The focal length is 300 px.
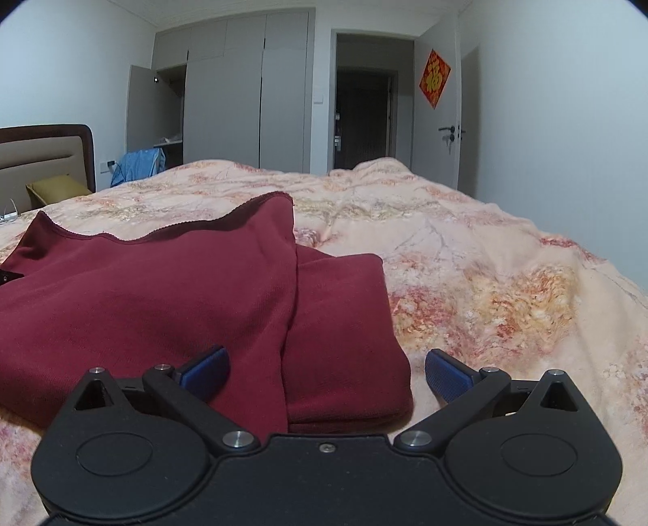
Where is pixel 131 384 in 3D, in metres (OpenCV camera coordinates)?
(-0.062, 0.033, 0.076)

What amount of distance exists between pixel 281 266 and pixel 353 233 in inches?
7.02

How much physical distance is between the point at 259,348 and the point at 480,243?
290 millimetres

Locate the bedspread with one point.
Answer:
(506, 284)

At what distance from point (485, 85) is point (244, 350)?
8.923ft

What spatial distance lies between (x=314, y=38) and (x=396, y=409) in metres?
3.228

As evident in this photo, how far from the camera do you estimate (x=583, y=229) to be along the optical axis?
115.1 centimetres

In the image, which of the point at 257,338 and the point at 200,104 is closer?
the point at 257,338

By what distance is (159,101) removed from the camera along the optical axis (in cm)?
259.0

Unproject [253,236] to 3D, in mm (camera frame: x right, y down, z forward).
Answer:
(-65, -37, 257)

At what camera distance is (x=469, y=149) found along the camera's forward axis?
2299 mm

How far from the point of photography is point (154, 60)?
89.04 inches

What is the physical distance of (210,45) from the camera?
7.372ft

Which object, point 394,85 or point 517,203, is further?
point 394,85

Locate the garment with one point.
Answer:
[162, 291]

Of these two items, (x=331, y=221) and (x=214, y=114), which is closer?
(x=331, y=221)

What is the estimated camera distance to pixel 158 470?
4.3 centimetres

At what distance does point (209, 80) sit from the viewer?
239.5 cm

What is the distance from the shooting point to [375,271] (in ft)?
0.694
